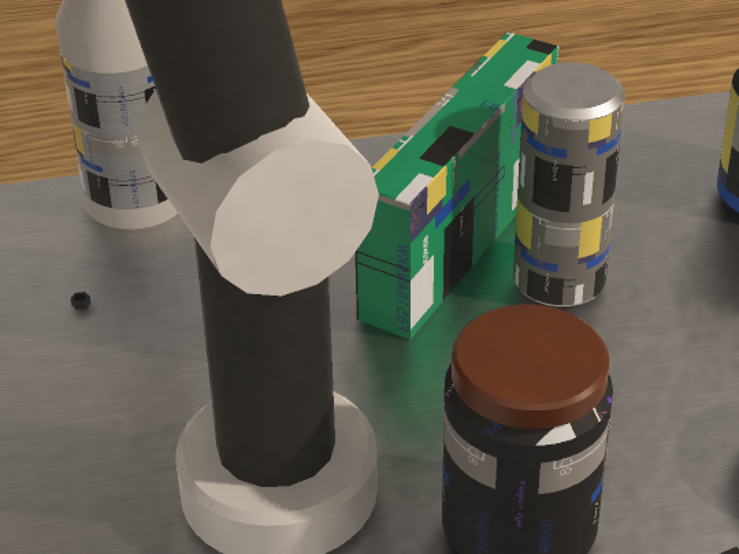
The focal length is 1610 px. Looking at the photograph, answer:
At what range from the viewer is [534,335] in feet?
2.362

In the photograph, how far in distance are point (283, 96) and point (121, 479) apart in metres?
0.268

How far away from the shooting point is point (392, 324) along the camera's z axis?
2.922 feet

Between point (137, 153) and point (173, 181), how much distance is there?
11.18 inches

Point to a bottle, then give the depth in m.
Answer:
(107,93), 0.911 m

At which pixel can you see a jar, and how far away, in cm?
(524,441), 69.5 cm

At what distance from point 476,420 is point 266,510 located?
11.5 centimetres

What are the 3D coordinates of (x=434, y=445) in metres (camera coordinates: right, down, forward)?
(0.033, 0.087, 0.828)

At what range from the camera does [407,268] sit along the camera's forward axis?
859 millimetres

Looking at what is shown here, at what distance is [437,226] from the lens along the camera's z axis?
2.859ft

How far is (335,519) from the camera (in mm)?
758

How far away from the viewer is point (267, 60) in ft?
2.015

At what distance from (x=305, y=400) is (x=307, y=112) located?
146 mm

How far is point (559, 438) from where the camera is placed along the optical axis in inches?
27.41

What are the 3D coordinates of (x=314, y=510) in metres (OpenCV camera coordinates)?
(-0.026, 0.109, 0.750)

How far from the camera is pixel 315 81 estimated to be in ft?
7.282
